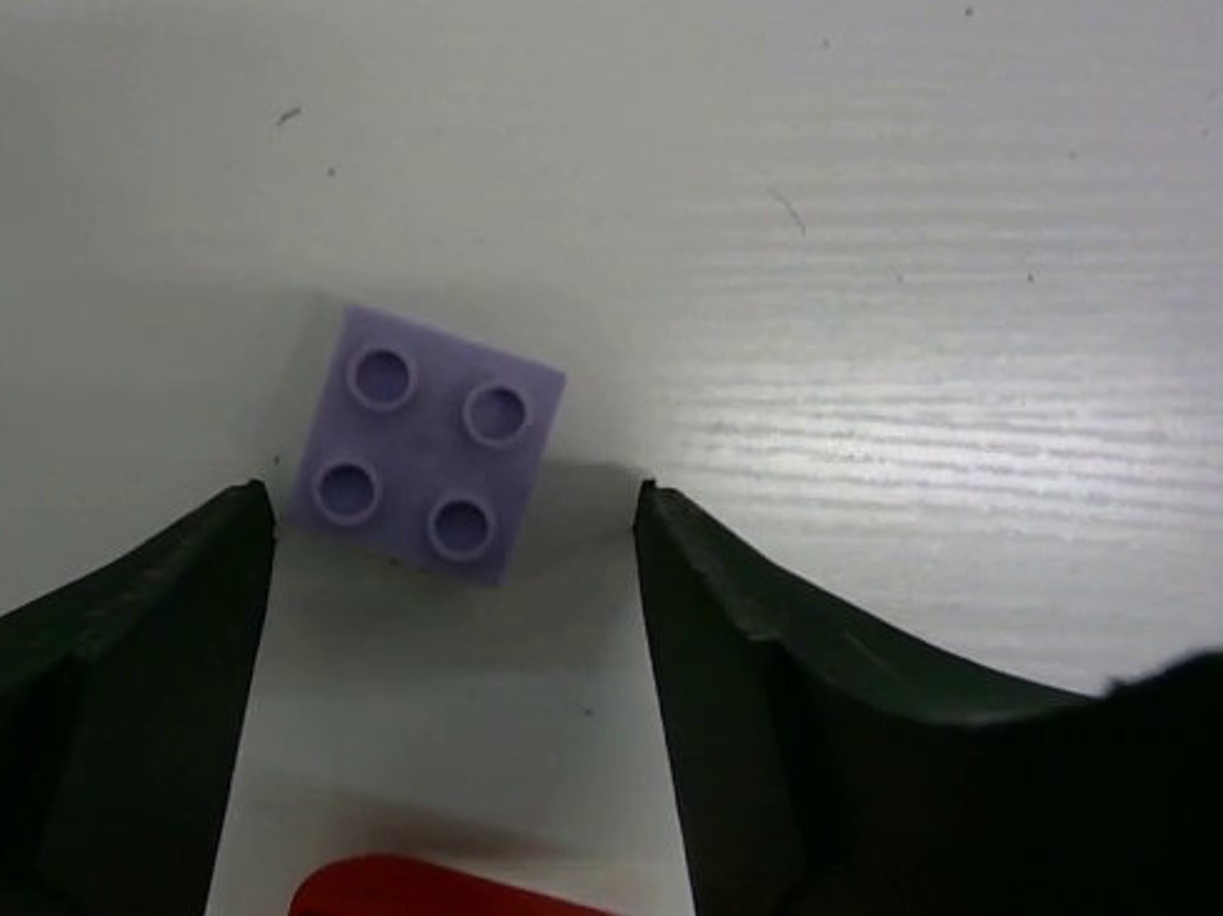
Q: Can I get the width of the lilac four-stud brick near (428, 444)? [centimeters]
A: Roughly 3.1cm.
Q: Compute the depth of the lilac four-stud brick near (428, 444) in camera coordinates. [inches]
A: Roughly 5.3in.
